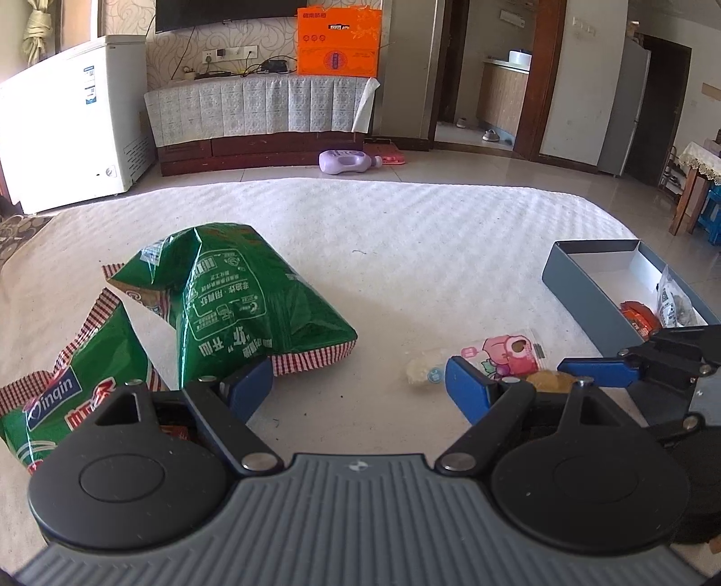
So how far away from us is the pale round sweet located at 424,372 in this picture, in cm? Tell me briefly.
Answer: The depth of the pale round sweet located at 424,372 is 21.6 centimeters.
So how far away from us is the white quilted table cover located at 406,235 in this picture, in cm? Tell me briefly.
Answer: The depth of the white quilted table cover located at 406,235 is 36.1 centimeters.
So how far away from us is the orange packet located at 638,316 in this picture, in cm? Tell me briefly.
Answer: The depth of the orange packet located at 638,316 is 25.5 centimeters.
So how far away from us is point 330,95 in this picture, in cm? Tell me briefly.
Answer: The depth of point 330,95 is 169.4 centimeters.
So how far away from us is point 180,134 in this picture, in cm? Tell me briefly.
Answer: The depth of point 180,134 is 171.5 centimeters.
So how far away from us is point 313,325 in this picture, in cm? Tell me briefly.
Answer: The depth of point 313,325 is 19.8 centimeters.
